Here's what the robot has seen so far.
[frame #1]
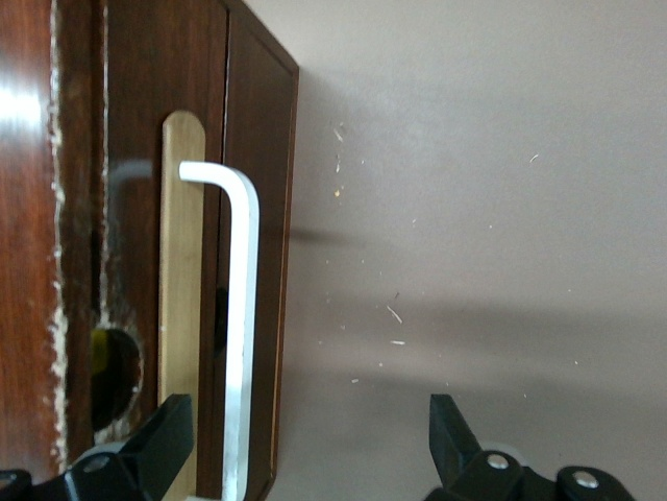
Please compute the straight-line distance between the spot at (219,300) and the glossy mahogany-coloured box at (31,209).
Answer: 103 mm
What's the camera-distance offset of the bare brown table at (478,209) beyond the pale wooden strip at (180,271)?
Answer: 121 mm
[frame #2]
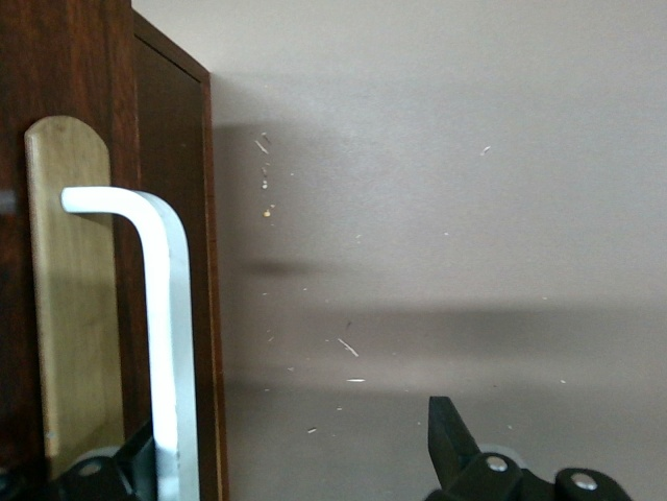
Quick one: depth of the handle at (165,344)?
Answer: 113 mm
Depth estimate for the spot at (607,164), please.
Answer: 233 mm
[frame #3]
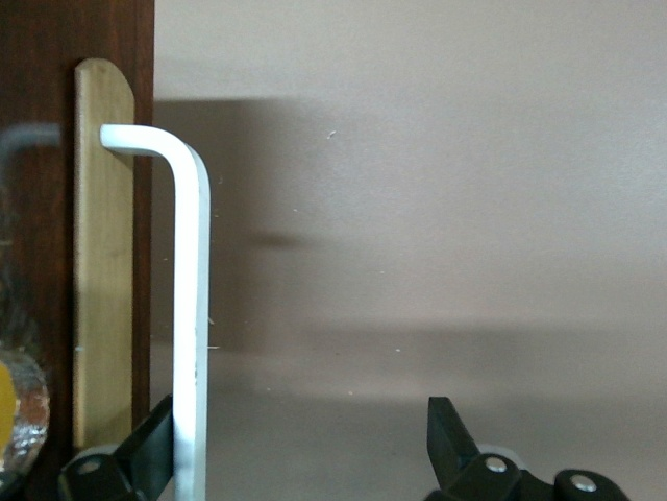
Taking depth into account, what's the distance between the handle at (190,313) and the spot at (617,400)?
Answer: 275 mm
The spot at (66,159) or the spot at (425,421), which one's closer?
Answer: The spot at (66,159)
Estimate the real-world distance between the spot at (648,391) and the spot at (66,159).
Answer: 335 mm
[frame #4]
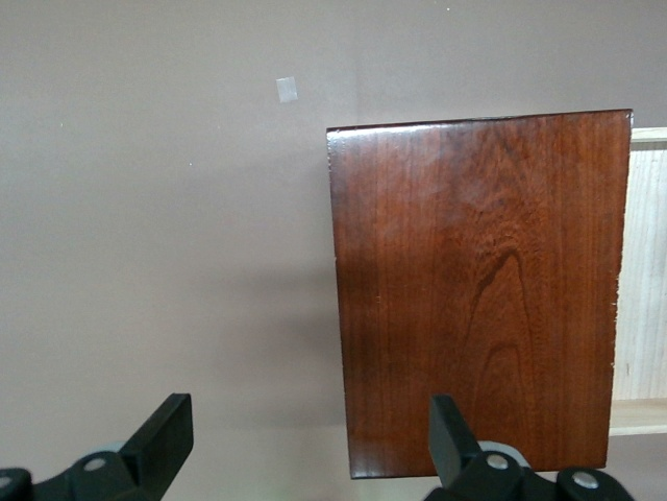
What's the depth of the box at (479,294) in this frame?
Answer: 366 mm
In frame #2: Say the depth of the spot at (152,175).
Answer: 204 mm
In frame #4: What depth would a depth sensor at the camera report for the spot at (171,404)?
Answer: 142 mm
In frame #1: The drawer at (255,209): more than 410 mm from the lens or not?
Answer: No
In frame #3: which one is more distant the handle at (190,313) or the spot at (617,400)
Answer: The spot at (617,400)
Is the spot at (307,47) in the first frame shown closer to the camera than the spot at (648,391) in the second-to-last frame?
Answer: No
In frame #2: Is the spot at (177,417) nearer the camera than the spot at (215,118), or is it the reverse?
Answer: The spot at (177,417)
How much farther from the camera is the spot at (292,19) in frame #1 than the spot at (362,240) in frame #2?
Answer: 46 mm
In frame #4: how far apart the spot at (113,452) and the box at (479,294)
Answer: 317 mm
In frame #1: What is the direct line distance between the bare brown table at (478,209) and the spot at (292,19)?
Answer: 199 mm
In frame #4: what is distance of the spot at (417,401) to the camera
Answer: 388 mm
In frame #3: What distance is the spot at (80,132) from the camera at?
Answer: 123 mm
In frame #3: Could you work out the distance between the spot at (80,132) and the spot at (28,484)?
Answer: 99 mm
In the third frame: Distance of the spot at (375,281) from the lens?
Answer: 268 mm
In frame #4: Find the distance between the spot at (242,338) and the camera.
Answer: 601 mm
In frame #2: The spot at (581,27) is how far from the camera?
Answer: 230 mm
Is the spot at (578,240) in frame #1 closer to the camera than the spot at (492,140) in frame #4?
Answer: Yes
